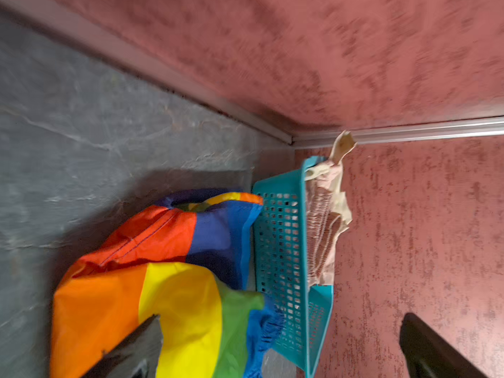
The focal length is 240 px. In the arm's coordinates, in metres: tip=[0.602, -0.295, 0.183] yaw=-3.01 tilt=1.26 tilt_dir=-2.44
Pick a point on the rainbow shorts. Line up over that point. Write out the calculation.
Rainbow shorts: at (178, 293)
Going straight down, the gripper lands at: (28, 285)
Gap right in the picture ≈ 0.089 m
Gap up in the picture ≈ -0.027 m
Picture right, in the arm's axes = (cos(yaw), sin(yaw)) = (cos(-3.01), sin(-3.01)) = (-0.991, -0.131)
Picture up, in the arm's axes = (-sin(yaw), cos(yaw)) = (0.131, -0.991)
Move = gap right × picture right + gap up × picture up = 0.089 × (-0.991, -0.131) + (-0.027) × (0.131, -0.991) = (-0.092, 0.015) m
Target = tip + move = (0.602, -0.295) + (-0.092, 0.015) = (0.510, -0.280) m
Length of the move = √((-0.092)² + 0.015²) = 0.093 m
Lined up to begin with (within 0.02 m)? 0.093 ≥ 0.02, so no
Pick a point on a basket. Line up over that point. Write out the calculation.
Basket: at (278, 237)
Going straight down, the gripper lands at: (28, 285)
Gap right in the picture ≈ 0.288 m
Gap up in the picture ≈ 0.002 m
Picture right, in the arm's axes = (cos(yaw), sin(yaw)) = (cos(-3.01), sin(-3.01)) = (-0.991, -0.131)
Picture up, in the arm's axes = (-sin(yaw), cos(yaw)) = (0.131, -0.991)
Move = gap right × picture right + gap up × picture up = 0.288 × (-0.991, -0.131) + 0.002 × (0.131, -0.991) = (-0.285, -0.040) m
Target = tip + move = (0.602, -0.295) + (-0.285, -0.040) = (0.317, -0.335) m
Length of the move = √((-0.285)² + (-0.040)²) = 0.288 m
Lined up to begin with (within 0.02 m)? 0.288 ≥ 0.02, so no
